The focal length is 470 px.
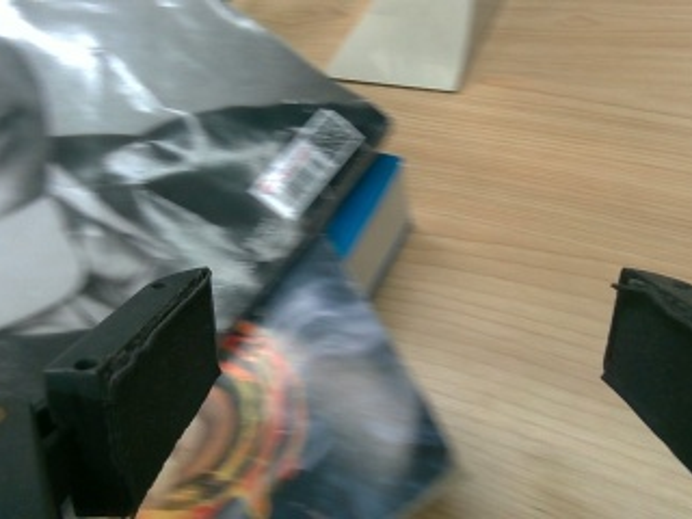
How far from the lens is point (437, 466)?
0.323ft

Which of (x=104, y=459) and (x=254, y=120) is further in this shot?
(x=254, y=120)

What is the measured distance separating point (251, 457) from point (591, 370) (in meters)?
0.113

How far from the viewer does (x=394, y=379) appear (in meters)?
0.115

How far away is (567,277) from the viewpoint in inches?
6.84

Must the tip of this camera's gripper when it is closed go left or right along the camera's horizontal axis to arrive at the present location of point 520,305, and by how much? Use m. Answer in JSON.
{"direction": "right", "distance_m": 0.051}

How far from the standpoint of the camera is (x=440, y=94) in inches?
9.73

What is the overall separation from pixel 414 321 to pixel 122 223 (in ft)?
0.351

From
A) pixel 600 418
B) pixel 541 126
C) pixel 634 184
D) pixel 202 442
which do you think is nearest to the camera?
pixel 202 442

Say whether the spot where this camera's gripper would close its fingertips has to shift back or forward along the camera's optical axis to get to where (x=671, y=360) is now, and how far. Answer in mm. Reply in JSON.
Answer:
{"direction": "back", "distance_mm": 40}

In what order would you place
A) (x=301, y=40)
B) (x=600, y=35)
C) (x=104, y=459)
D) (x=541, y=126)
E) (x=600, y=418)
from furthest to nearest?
(x=301, y=40)
(x=600, y=35)
(x=541, y=126)
(x=600, y=418)
(x=104, y=459)

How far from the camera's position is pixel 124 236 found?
0.149 meters

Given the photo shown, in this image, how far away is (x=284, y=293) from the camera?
138mm

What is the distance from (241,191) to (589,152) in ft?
0.498

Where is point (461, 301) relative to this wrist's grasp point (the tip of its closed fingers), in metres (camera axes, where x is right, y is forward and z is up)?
(0.030, 0.068, -0.010)

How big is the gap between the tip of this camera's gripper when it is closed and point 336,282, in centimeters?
2.9

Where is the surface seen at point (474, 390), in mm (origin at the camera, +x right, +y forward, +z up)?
(44, 160, -45)

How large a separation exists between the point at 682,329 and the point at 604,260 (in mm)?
114

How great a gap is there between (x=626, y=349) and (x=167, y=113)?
152 millimetres

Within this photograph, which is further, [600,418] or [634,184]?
[634,184]

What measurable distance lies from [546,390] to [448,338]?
0.123 ft

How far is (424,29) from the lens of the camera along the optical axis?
0.918 feet

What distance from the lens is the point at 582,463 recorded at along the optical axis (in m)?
0.140

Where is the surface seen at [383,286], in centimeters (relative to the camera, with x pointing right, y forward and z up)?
(1.6, 19.2, -1.1)

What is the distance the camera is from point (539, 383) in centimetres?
15.6

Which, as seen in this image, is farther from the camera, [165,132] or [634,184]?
[634,184]

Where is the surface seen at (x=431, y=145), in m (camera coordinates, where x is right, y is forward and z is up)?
(0.042, 0.228, 0.055)
